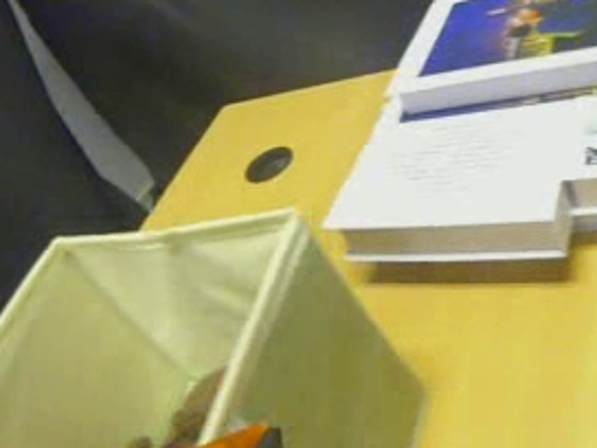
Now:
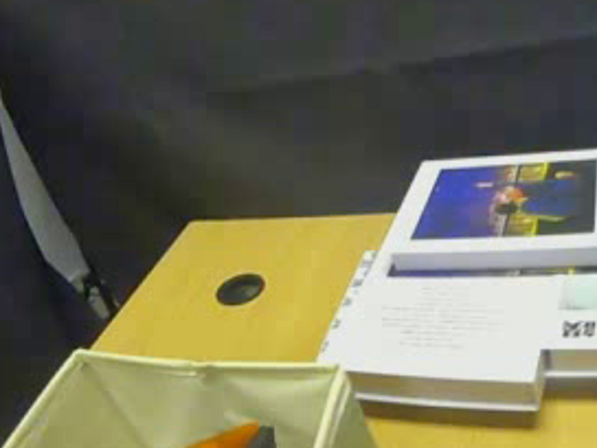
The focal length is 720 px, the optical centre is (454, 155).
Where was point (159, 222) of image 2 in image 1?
[199, 116]
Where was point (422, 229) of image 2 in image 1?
[432, 64]
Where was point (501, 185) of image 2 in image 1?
[515, 9]
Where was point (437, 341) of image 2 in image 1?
[449, 184]
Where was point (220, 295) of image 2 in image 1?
[249, 174]
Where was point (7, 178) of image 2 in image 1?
[47, 101]
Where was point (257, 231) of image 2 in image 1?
[287, 104]
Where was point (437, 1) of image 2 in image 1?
out of view
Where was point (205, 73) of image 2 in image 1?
out of view
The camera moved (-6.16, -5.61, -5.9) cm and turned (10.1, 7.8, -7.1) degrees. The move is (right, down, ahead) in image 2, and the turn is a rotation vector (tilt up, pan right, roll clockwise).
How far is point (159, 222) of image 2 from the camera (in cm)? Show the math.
In image 1: (199, 116)
Lens distortion: too large to triangulate
Depth by eye ~ 102.4 cm
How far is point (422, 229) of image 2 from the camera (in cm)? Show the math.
In image 1: (432, 64)
Lens distortion: too large to triangulate
Depth by eye ~ 61.0 cm
